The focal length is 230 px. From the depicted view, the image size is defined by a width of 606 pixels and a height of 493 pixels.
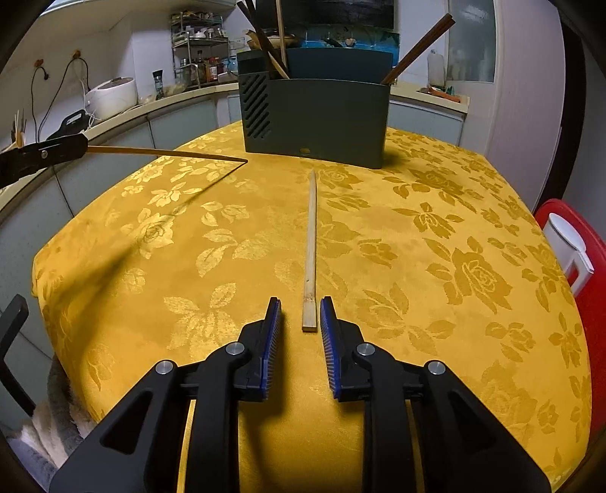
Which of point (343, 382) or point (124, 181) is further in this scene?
point (124, 181)

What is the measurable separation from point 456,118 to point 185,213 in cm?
104.1

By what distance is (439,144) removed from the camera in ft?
1.394

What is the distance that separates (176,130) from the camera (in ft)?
2.699

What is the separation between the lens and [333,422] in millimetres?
84

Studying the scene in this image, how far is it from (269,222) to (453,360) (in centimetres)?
17.1

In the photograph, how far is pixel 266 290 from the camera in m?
0.143

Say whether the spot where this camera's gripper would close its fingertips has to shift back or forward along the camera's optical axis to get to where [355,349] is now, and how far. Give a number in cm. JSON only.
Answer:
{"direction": "back", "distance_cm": 5.6}

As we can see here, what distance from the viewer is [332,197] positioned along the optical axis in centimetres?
22.6

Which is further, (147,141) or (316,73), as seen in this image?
(147,141)

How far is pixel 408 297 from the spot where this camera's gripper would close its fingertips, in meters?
0.068

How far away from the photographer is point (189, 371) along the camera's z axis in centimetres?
6.6

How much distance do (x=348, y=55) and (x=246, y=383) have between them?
1.145ft

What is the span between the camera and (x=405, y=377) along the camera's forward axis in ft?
0.200

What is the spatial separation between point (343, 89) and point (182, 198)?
0.747 ft

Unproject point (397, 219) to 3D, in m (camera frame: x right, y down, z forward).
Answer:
(0.089, -0.027, 0.200)

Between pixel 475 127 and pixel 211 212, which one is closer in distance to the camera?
pixel 211 212

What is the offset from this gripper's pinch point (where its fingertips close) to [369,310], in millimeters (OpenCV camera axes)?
(39, 0, 1)

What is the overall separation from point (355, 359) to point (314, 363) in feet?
0.147

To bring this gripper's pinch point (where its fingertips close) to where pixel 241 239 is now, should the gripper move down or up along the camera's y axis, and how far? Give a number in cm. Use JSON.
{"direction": "up", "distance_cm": 4.4}

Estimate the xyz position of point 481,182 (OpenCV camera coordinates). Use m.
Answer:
(0.293, -0.108, 0.284)

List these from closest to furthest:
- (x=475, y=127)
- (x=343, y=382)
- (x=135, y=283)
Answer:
(x=343, y=382) → (x=135, y=283) → (x=475, y=127)

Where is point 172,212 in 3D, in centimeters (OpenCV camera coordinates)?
(-13.2, -3.7, 21.3)

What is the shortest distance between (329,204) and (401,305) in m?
0.120

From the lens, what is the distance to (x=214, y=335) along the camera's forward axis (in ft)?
0.388

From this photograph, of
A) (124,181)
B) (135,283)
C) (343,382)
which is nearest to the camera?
(343,382)

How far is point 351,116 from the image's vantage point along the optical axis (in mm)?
250
